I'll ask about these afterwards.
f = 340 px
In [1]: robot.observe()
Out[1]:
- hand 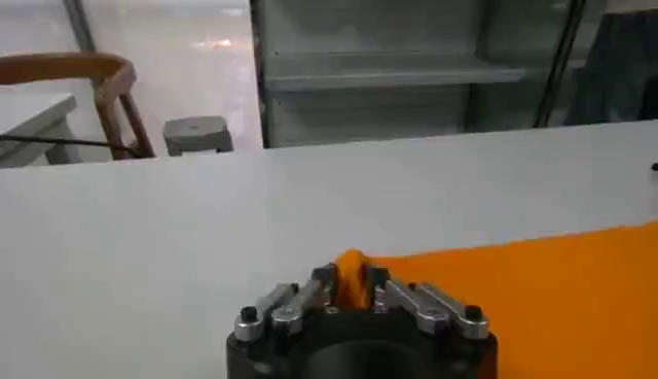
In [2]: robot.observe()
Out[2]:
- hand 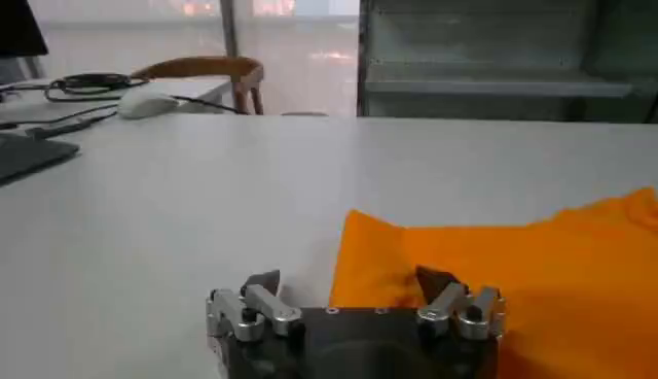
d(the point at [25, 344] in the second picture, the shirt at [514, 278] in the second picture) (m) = 0.30
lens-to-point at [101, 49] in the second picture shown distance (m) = 1.89
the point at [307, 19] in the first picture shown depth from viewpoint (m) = 1.30
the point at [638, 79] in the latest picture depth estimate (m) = 1.15
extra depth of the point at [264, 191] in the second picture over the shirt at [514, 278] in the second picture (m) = 0.12
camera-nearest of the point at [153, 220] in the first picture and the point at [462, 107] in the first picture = point at [153, 220] in the first picture
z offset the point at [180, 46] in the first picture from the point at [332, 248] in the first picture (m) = 1.21
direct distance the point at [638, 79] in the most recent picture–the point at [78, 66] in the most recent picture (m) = 2.65
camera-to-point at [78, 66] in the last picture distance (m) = 1.95
